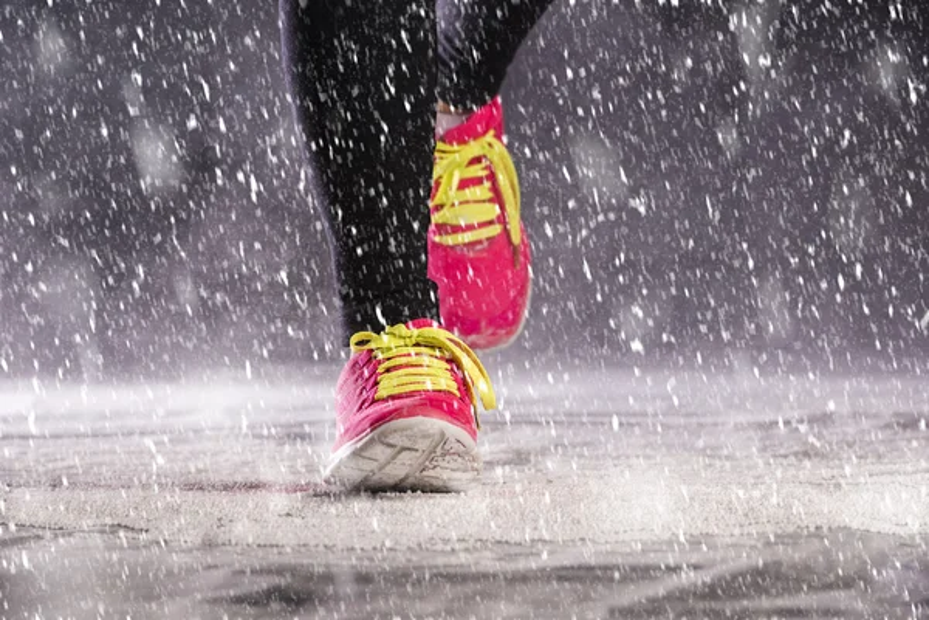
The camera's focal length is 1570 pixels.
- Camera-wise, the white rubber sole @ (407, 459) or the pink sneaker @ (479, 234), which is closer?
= white rubber sole
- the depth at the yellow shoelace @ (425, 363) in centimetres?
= 107.0
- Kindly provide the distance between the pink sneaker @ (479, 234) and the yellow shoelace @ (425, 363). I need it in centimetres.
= 35.6
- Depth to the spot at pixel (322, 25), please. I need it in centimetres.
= 109.7
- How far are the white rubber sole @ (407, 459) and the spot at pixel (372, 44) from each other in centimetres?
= 29.6
